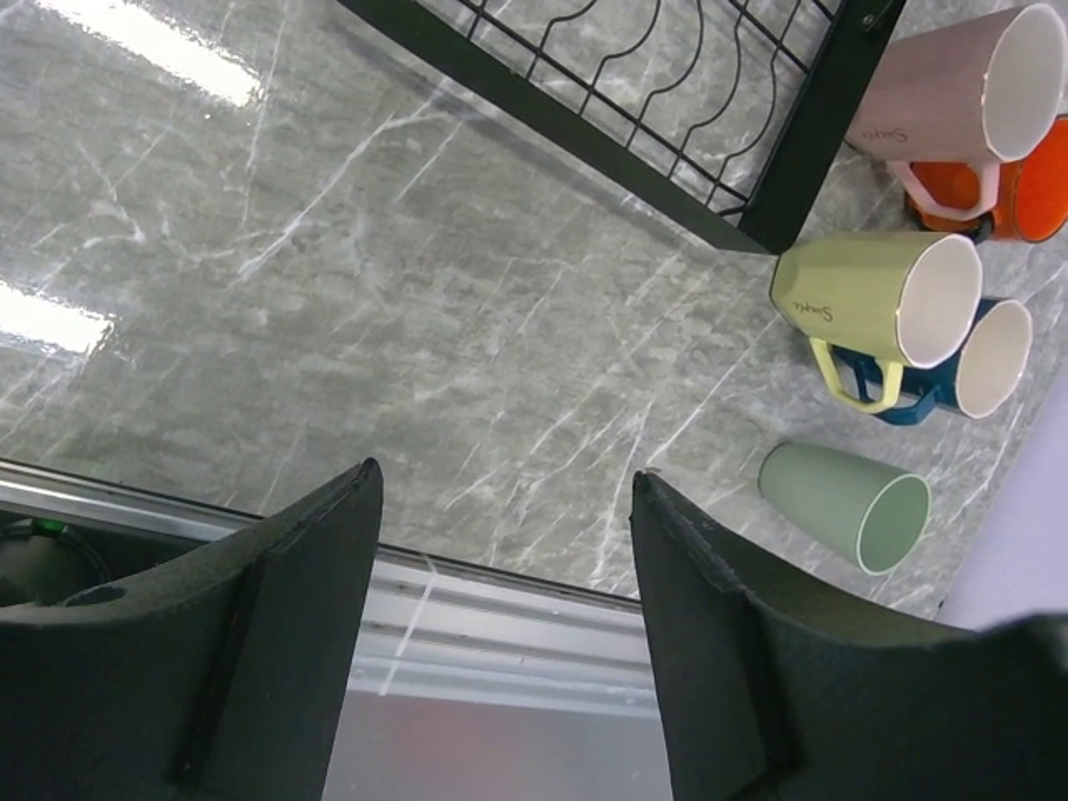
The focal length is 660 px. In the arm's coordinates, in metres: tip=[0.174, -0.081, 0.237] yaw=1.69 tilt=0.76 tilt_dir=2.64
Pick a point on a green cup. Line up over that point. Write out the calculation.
Green cup: pixel (861, 508)
Spot straight below the gripper: (310, 328)
Offset right in the picture ≈ 0.331 m
Offset up in the picture ≈ -0.131 m
Picture right, in the arm's axes = (cos(yaw), sin(yaw)) = (cos(1.69), sin(1.69)) = (-0.119, 0.993)
Picture up, in the arm's axes = (-sin(yaw), cos(yaw)) = (-0.993, -0.119)
Move = offset right × picture right + offset up × picture up = 0.331 × (-0.119, 0.993) + (-0.131) × (-0.993, -0.119) = (0.091, 0.344) m
New position = tip + move = (0.174, -0.081) + (0.091, 0.344) = (0.265, 0.263) m
Length of the move = √(0.091² + 0.344²) = 0.356 m
Already lined up (within 0.02 m)? 0.356 ≥ 0.02, so no
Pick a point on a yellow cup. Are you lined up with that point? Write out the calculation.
Yellow cup: pixel (888, 296)
Spot straight below the gripper: (310, 328)
Offset right in the picture ≈ 0.312 m
Offset up in the picture ≈ 0.014 m
Picture right, in the arm's axes = (cos(yaw), sin(yaw)) = (cos(1.69), sin(1.69)) = (-0.119, 0.993)
Picture up, in the arm's axes = (-sin(yaw), cos(yaw)) = (-0.993, -0.119)
Move = offset right × picture right + offset up × picture up = 0.312 × (-0.119, 0.993) + 0.014 × (-0.993, -0.119) = (-0.051, 0.308) m
New position = tip + move = (0.174, -0.081) + (-0.051, 0.308) = (0.123, 0.227) m
Length of the move = √((-0.051)² + 0.308²) = 0.312 m
Lined up (within 0.02 m)? 0.312 ≥ 0.02, so no
